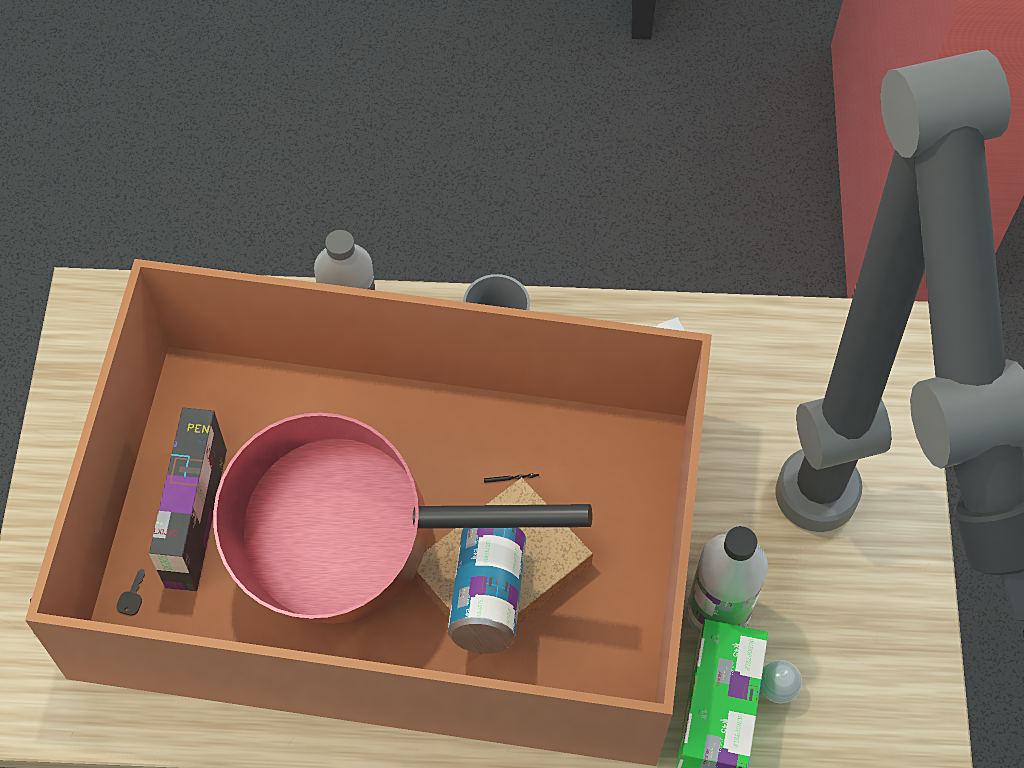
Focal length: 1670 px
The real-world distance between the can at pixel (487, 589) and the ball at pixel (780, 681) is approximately 1.0 ft.
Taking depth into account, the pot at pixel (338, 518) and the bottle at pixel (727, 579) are 1.3 ft apart.
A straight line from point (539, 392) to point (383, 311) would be 0.7 ft long.
